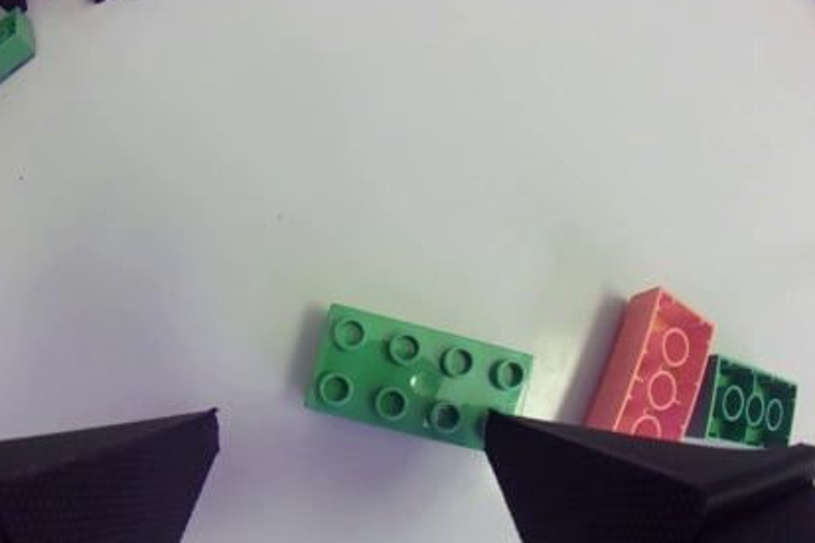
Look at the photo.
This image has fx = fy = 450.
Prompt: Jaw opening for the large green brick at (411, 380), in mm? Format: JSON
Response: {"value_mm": 30}

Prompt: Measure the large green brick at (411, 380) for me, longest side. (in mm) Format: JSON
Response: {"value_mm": 60}

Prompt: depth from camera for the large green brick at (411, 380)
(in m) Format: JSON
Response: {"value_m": 0.127}

